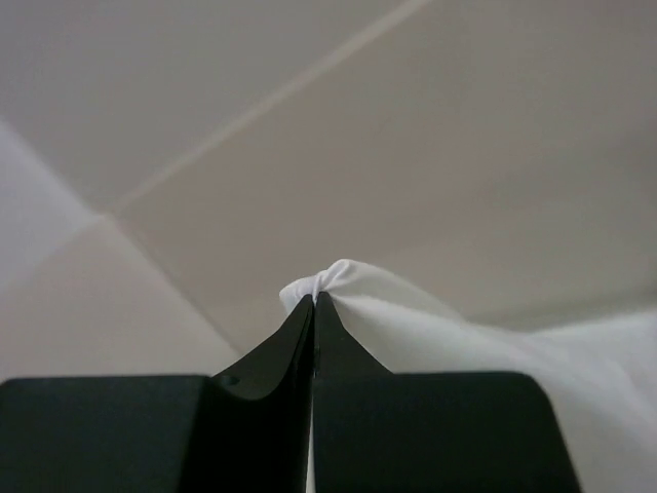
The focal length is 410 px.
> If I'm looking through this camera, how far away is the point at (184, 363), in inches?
Maybe 39 in.
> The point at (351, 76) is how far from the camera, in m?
The camera is 0.54 m from the point at (351, 76).
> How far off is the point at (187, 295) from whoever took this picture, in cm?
It's about 100 cm away.
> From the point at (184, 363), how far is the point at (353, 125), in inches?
29 in
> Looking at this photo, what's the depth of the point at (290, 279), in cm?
84 cm from the camera.
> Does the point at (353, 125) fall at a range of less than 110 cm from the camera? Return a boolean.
True
